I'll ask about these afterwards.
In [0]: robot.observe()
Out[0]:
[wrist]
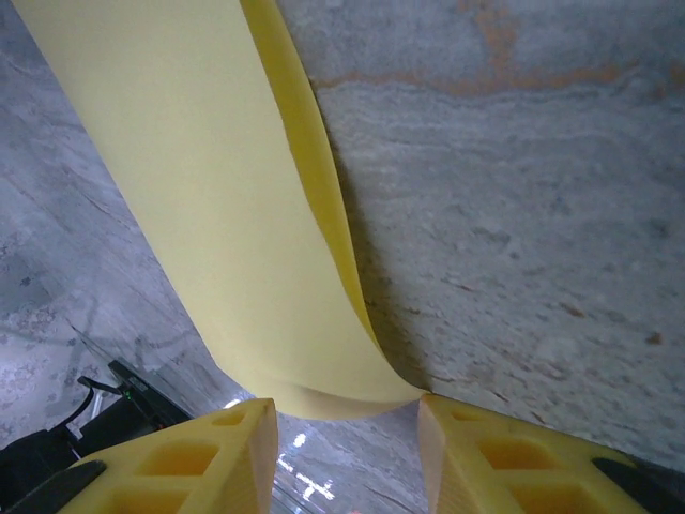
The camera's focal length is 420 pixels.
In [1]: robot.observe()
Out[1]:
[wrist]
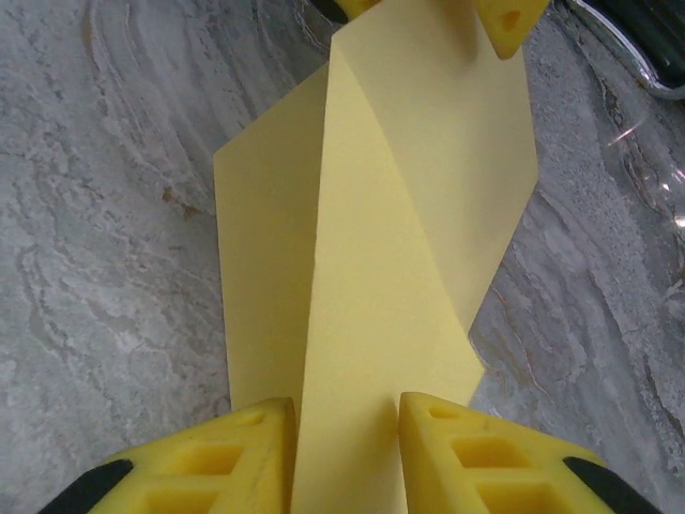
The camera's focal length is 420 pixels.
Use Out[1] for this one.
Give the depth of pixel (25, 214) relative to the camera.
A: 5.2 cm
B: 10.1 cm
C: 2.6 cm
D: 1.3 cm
B
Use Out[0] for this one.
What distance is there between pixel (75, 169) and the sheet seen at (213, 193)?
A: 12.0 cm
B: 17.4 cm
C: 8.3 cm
A
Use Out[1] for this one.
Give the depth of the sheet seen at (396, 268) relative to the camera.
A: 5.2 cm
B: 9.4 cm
B
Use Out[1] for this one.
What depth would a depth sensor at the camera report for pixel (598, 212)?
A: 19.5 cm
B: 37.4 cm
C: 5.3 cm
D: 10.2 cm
A
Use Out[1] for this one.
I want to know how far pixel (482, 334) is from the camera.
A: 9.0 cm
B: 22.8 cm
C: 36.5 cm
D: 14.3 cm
D
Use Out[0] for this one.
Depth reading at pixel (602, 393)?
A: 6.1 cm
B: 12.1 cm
A
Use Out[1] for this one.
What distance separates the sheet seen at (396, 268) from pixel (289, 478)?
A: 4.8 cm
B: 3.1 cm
A
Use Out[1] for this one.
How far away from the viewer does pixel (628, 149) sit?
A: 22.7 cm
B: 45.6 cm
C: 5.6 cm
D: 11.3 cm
A
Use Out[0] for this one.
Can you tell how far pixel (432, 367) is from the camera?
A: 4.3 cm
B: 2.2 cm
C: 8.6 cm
C
